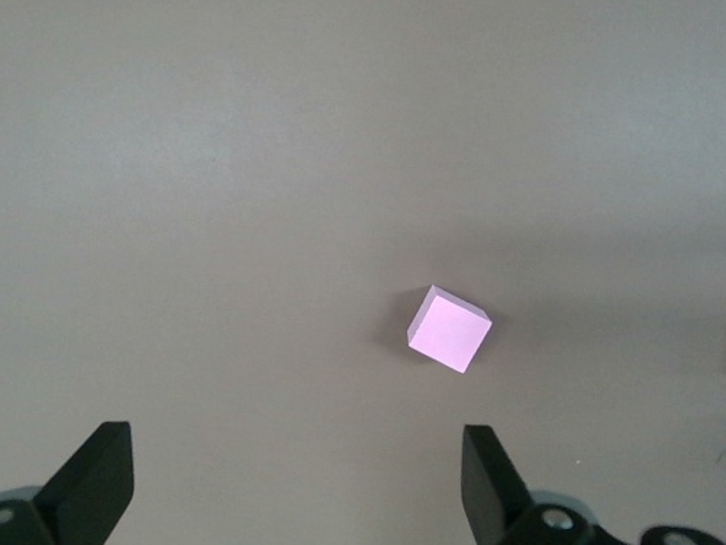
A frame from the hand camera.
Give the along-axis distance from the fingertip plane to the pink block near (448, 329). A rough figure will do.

0.40 meters.

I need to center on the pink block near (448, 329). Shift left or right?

Right.

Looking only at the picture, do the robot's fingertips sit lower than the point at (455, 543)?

No.

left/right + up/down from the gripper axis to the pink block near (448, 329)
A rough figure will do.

0.13 meters to the right, 0.06 meters down.

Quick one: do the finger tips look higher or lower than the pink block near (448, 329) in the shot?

Lower.

